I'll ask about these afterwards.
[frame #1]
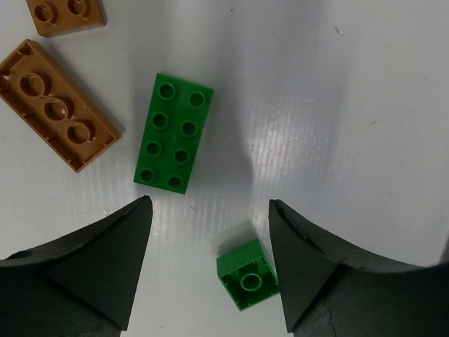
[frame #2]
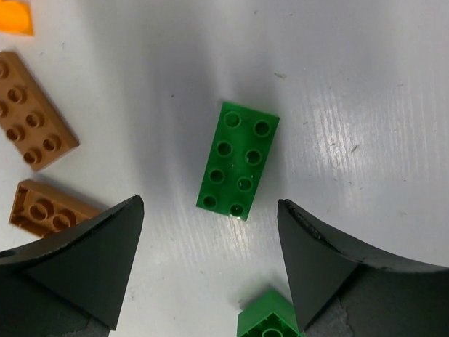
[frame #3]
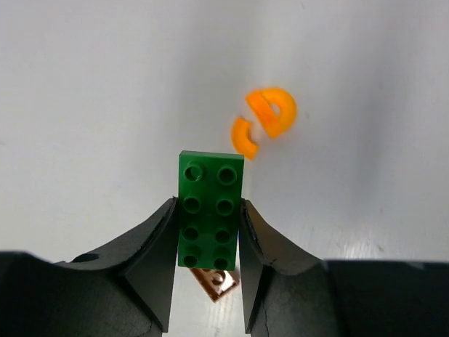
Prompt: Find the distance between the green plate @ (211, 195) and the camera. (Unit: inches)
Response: 5.4 inches

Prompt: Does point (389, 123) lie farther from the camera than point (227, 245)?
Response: yes

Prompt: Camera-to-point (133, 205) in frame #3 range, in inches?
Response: 12.1 inches

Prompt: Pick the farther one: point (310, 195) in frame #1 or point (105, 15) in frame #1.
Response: point (310, 195) in frame #1

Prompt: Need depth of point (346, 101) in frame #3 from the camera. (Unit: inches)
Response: 10.3 inches

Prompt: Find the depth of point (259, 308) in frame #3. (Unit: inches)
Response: 2.7 inches

